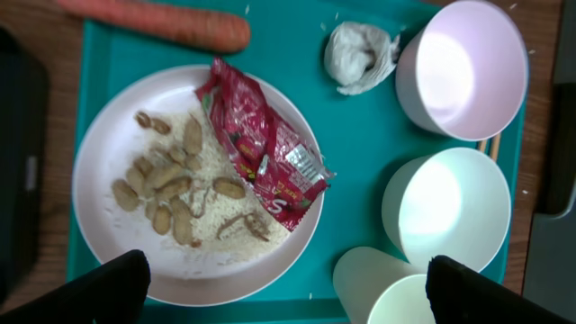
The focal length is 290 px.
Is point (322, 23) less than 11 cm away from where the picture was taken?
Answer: Nope.
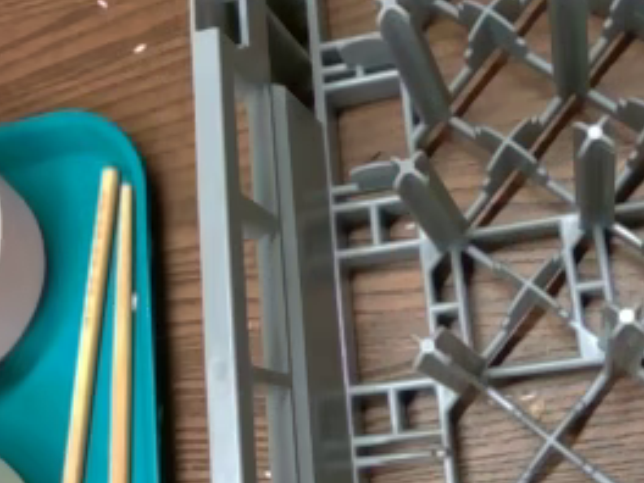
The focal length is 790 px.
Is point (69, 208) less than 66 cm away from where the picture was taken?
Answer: Yep.
